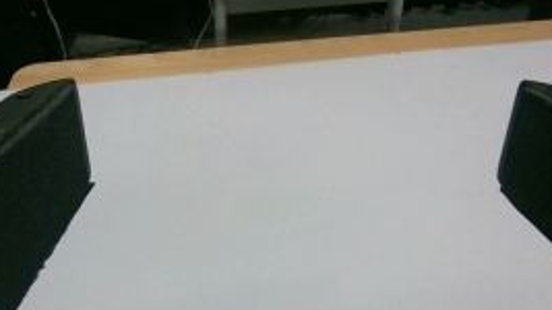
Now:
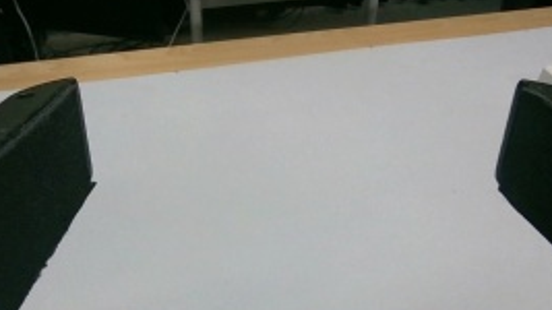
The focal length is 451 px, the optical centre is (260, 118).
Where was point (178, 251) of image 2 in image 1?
[214, 238]
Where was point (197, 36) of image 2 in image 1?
[221, 40]
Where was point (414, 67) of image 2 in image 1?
[440, 73]
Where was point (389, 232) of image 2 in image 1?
[415, 228]
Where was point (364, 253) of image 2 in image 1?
[391, 247]
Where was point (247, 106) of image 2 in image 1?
[276, 106]
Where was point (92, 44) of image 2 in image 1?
[118, 47]
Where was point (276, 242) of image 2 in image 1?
[306, 234]
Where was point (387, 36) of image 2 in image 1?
[413, 42]
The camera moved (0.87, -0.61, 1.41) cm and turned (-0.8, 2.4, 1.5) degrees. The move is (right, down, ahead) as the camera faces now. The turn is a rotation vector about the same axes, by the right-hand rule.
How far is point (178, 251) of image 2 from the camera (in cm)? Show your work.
Match in image 1: (214, 238)
Lens distortion: small
Without the rotation = (214, 238) rotated by (0.8, -2.4, -1.5) degrees = (198, 233)
Parallax in x = 198 - 178 = 20 px
Pixels from centre = 198 - 260 = -62 px
Depth = (focal length * move right - pixels from centre * move ahead) / parallax = (451 * 0.87 - (-62) * 1.41) / 20 = (392.37 - (-87.42)) / 20 = 479.79 / 20 = 24.0 cm
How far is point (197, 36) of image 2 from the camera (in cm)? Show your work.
Match in image 1: (221, 40)
Lens distortion: small
Without the rotation = (221, 40) rotated by (0.8, -2.4, -1.5) degrees = (200, 34)
Parallax in x = 200 - 197 = 3 px, too small to triangulate
Depth by eye ~ 181.0 cm
